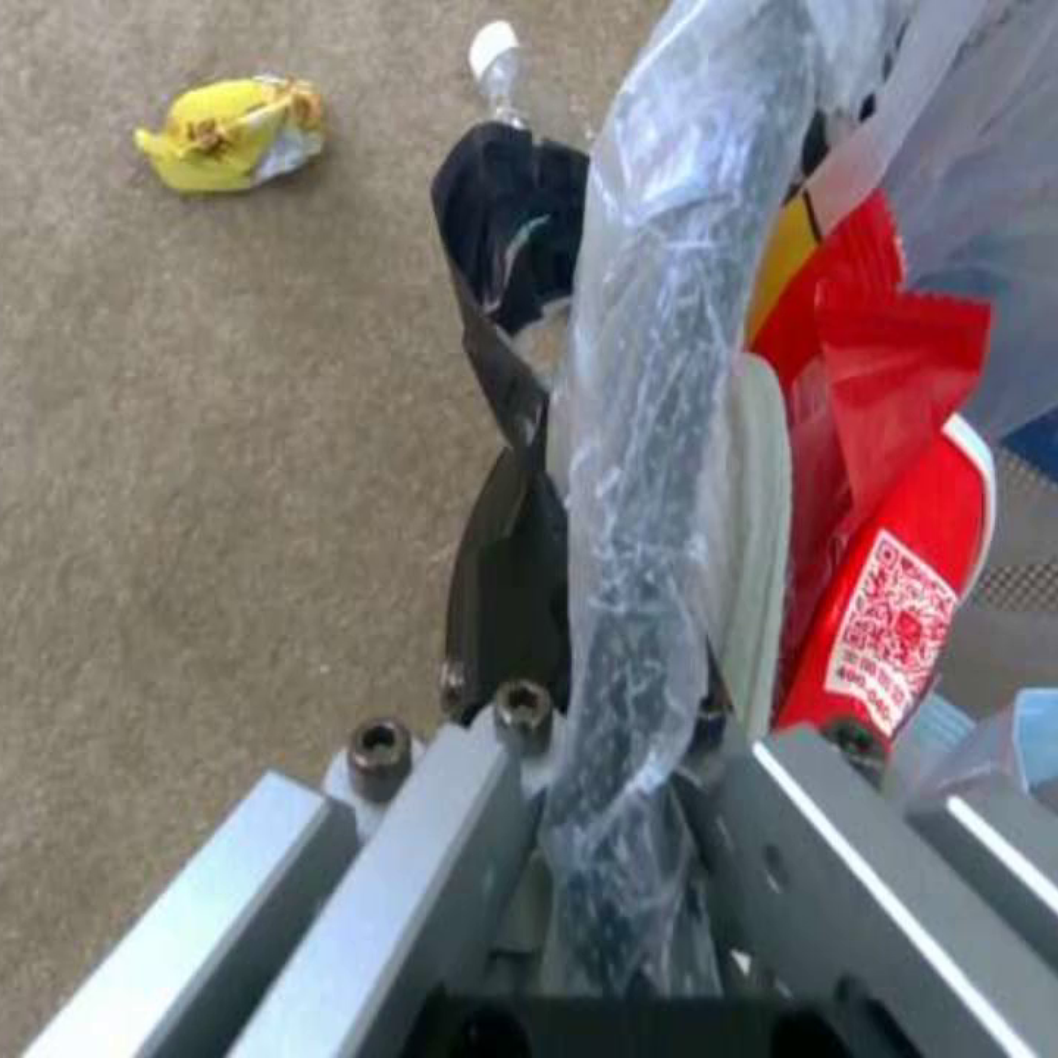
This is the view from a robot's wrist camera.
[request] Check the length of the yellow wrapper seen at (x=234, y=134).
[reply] 3.8 inches
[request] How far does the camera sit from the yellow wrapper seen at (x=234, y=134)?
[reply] 15.1 inches
